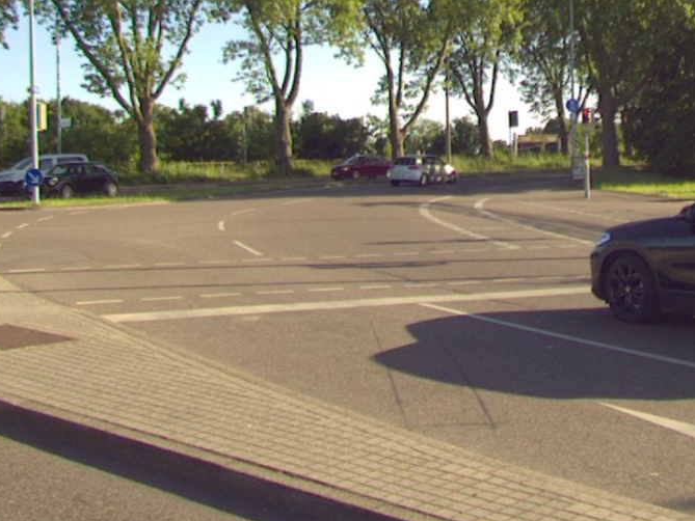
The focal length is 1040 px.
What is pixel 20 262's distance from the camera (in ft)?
55.5

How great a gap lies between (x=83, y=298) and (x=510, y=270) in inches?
252

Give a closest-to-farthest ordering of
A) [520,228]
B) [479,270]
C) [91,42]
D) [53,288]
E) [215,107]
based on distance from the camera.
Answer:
[53,288]
[479,270]
[520,228]
[91,42]
[215,107]

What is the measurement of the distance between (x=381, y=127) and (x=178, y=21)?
769 inches

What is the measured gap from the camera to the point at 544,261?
17009 mm

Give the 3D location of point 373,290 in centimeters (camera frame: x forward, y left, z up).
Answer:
(1301, -33, -35)

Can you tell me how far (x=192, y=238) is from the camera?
21652mm

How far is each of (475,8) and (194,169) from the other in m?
21.7

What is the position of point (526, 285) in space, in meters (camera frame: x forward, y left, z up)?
(13.62, -2.36, -0.33)

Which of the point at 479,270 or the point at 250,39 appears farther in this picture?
the point at 250,39

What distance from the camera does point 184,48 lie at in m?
59.0

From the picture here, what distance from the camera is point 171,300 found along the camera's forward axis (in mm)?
12080

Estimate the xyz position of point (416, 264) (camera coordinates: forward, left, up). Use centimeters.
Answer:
(1637, -109, -5)

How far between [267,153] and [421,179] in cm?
2792

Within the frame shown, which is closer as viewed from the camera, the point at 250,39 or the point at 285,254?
the point at 285,254

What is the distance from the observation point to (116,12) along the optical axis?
54.3 m

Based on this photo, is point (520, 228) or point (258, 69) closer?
point (520, 228)

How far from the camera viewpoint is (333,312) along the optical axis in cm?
1098

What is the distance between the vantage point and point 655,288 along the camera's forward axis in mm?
9909

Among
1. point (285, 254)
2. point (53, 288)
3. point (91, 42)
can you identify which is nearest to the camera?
point (53, 288)

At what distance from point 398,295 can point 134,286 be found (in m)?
3.37

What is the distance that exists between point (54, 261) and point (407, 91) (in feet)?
201

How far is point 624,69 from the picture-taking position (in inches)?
1831
